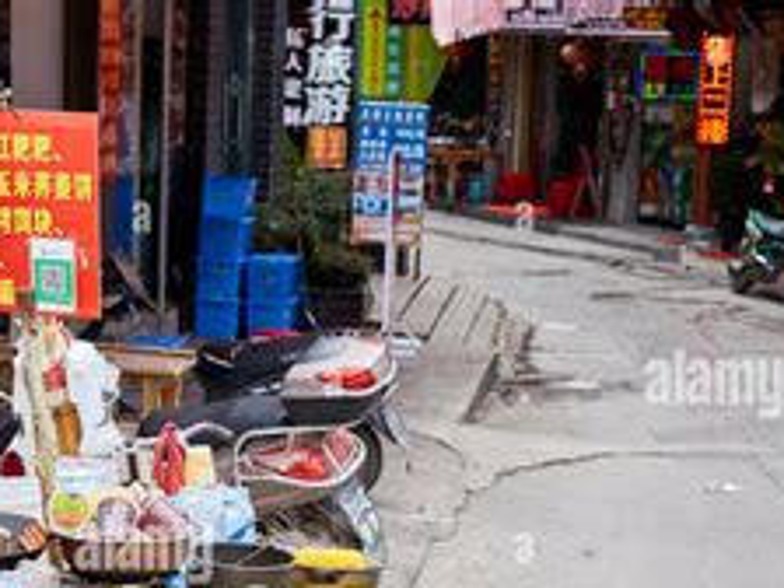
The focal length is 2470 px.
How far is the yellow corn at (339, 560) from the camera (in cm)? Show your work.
Edge pixels: (293, 560), (374, 561)
Actual size ≈ 23.9 cm
Size in pixels = √((374 - 293)² + (561 - 560)²) = 81 px
Distance from the camera = focal length · actual size / size in pixels = 2470 · 23.9 / 81 = 728.8 cm
